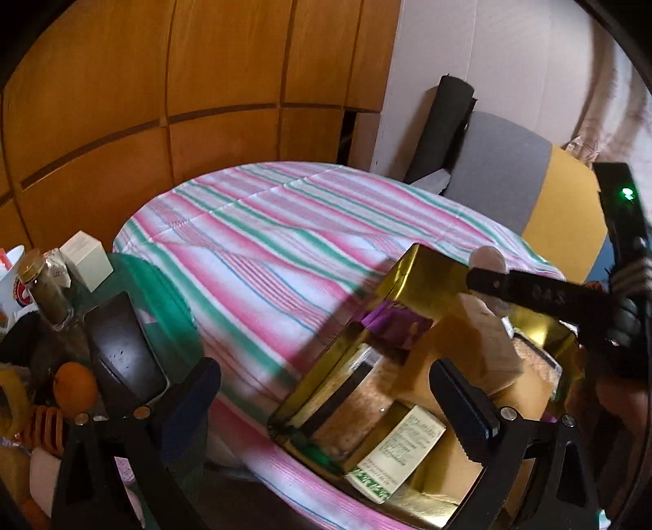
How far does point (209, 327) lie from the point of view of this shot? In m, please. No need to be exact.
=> around 0.23 m
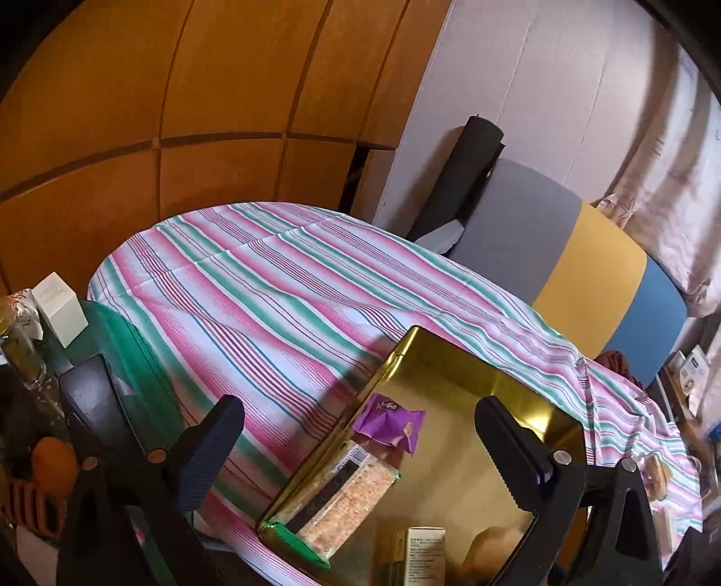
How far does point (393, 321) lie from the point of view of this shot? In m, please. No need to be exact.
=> around 0.38 m
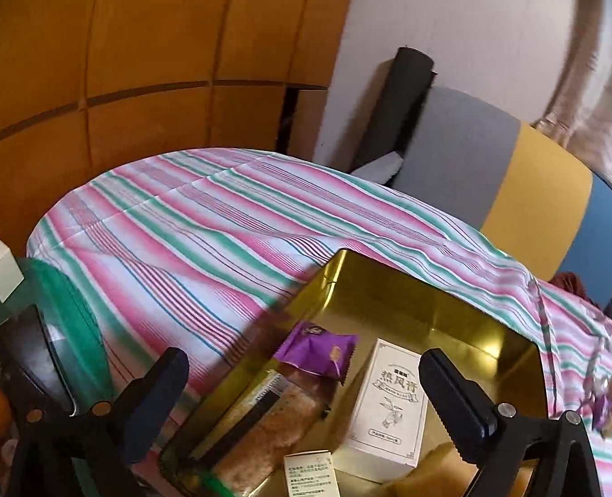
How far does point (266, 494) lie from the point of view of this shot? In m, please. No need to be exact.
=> around 0.14 m
